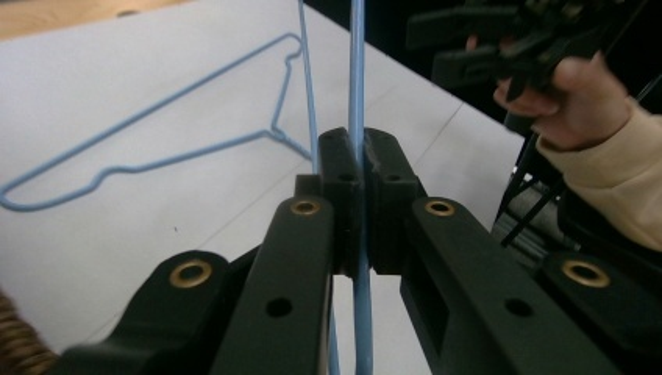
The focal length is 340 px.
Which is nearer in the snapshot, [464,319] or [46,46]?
[464,319]

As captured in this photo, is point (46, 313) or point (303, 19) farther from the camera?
point (303, 19)

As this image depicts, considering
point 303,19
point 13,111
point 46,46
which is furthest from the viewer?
point 303,19

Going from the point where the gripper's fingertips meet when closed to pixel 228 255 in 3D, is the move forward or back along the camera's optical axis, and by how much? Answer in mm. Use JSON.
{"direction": "forward", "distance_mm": 156}

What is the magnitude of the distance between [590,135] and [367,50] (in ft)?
1.14

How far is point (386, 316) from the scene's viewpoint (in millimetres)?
271

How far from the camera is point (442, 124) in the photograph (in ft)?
1.54

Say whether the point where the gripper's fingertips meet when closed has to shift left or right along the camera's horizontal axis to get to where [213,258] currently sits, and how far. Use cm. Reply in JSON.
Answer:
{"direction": "left", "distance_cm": 2.8}

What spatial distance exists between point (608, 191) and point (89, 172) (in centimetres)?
45.2

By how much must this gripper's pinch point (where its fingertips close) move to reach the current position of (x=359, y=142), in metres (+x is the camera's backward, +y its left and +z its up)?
(-0.003, -0.005, 0.010)

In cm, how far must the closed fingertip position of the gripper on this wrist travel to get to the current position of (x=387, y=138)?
1.8

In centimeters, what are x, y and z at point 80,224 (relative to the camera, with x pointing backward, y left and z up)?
(-24.5, 18.3, -2.7)

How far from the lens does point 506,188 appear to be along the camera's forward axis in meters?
0.43

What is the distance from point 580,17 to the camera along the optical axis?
0.23 metres

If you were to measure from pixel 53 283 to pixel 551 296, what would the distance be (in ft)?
0.89

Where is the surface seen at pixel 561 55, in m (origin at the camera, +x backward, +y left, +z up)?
(-0.221, -0.151, 0.087)

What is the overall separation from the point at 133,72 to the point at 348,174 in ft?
1.18

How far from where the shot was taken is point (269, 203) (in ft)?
1.00

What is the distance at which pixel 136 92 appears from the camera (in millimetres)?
341

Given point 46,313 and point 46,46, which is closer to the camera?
point 46,313

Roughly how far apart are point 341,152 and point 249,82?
0.34 m

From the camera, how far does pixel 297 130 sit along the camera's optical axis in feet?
1.24

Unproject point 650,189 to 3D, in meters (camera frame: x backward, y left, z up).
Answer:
(-0.292, -0.277, -0.002)

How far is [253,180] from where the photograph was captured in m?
0.32

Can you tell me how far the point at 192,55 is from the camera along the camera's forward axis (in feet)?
1.32

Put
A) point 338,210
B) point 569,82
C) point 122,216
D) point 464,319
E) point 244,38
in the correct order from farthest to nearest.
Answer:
point 244,38 > point 122,216 > point 569,82 > point 338,210 > point 464,319

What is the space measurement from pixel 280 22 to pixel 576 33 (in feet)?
1.33
